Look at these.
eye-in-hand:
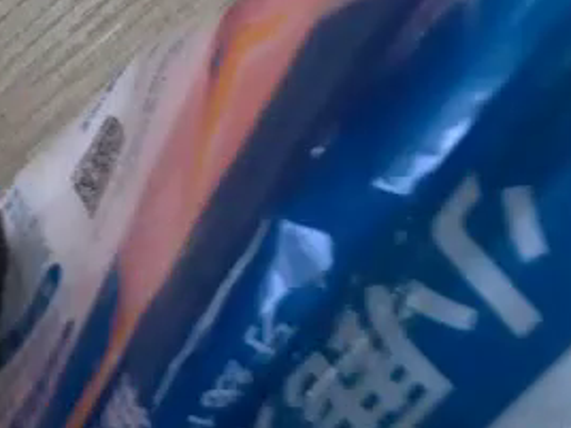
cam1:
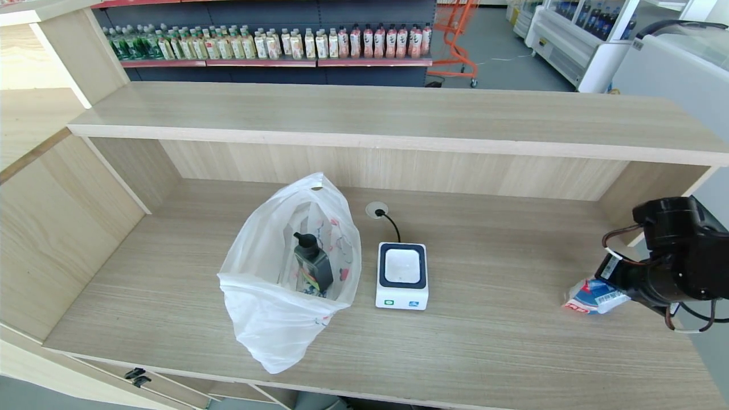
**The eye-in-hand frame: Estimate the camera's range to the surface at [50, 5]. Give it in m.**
Approximately 0.183 m

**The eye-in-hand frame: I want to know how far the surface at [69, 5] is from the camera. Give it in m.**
Approximately 0.183 m

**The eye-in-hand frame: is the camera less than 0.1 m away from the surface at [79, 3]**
No

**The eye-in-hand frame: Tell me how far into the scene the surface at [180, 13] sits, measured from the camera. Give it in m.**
Approximately 0.186 m

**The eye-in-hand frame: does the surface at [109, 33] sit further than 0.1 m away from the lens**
Yes

